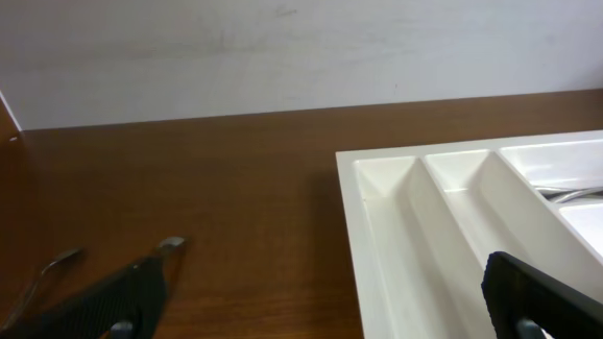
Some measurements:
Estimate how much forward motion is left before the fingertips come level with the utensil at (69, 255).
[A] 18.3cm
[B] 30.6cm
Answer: A
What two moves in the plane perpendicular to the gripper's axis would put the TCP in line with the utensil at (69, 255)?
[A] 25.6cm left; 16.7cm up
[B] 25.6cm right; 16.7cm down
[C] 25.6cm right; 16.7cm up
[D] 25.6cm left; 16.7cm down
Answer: D
